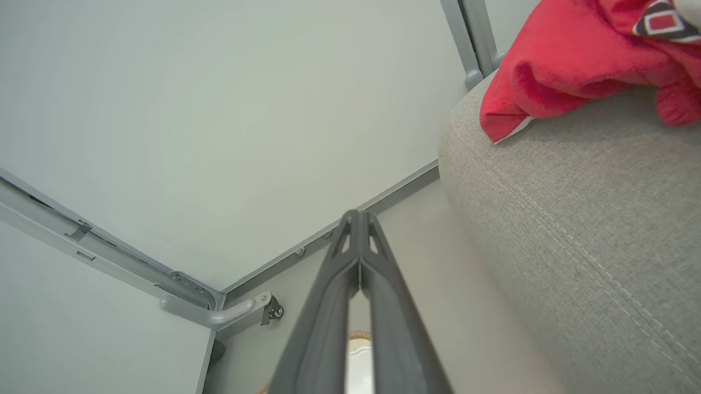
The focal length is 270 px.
### How far from the surface at [175, 132] is the surface at [578, 292]? (Unit: m)
The straight-line distance between the surface at [578, 292] and the surface at [175, 132] is 0.70 m.

### Tell me how far into the scene the surface at [299, 134] sits, measured from the camera. (Unit: m)
The range from the camera to the surface at [299, 134] is 0.62 m.

### How far is the surface at [175, 132] from me, looking through this camera? (Unit: m)
The surface at [175, 132] appears at a camera distance of 0.58 m.

### If you measured straight from the surface at [593, 96] to the surface at [440, 233] with a ruler, what would you get? (Unit: m)
The vector from the surface at [593, 96] to the surface at [440, 233] has a length of 0.49 m.

### How far back from the lens is the surface at [274, 105]? (Unit: m)
The camera is separated from the surface at [274, 105] by 0.58 m.

